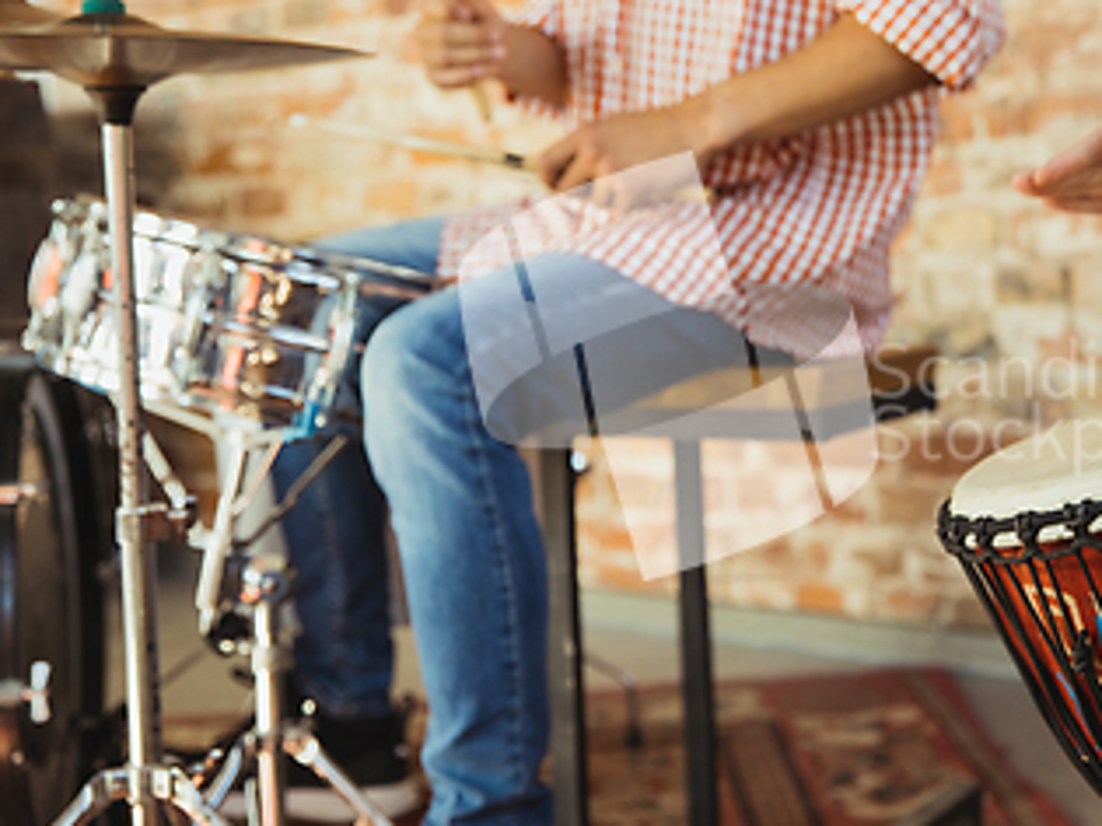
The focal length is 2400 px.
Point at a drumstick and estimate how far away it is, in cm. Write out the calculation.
Pixel: (456, 148)
Endpoints: (288, 117), (711, 197)
Apparent size = √((711 - 288)² + (197 - 117)²) = 430 px
Physical size ≈ 40.0 cm
Distance from the camera = focal length · physical size / apparent size = 2400 · 40.0 / 430 = 223.3 cm
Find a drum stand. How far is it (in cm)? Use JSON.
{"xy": [271, 670], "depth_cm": 211.0}
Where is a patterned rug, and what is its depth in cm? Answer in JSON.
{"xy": [816, 796], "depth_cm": 261.7}
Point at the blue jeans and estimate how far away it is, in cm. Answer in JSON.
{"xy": [463, 537], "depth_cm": 205.7}
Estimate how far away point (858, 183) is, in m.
2.267
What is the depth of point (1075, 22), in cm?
293.4
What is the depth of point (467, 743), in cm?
205.1
